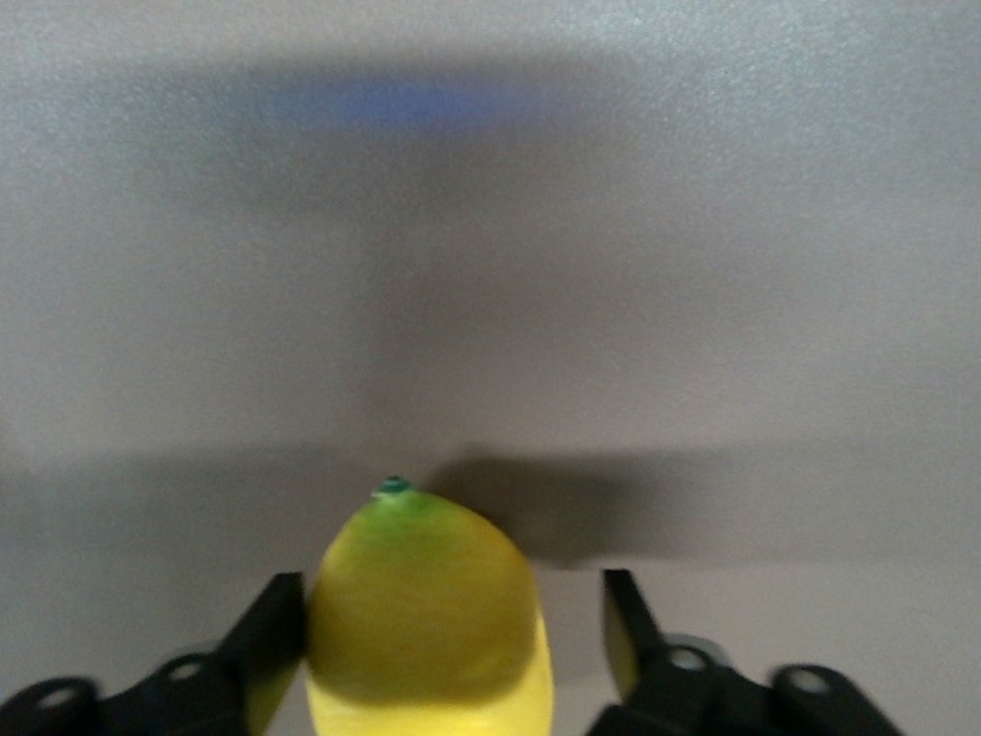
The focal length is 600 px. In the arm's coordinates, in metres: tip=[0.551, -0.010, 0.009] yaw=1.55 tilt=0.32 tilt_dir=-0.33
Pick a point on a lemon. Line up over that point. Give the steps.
Lemon: at (426, 644)
Where the gripper would land: (455, 586)
Gap right in the picture ≈ -0.001 m
Gap up in the picture ≈ 0.014 m, ignoring height (the point only appears below the landing spot because of the viewpoint)
Picture right, in the arm's axes = (cos(yaw), sin(yaw)) = (cos(1.55), sin(1.55)) = (0.021, 1.000)
Picture up, in the arm's axes = (-sin(yaw), cos(yaw)) = (-1.000, 0.021)
Move = gap right × picture right + gap up × picture up = -0.001 × (0.021, 1.000) + 0.014 × (-1.000, 0.021) = (-0.014, -0.001) m
Target = tip + move = (0.551, -0.010) + (-0.014, -0.001) = (0.537, -0.011) m
Length of the move = √((-0.014)² + (-0.001)²) = 0.014 m
Already lined up (within 0.02 m)? 0.014 < 0.02, so yes
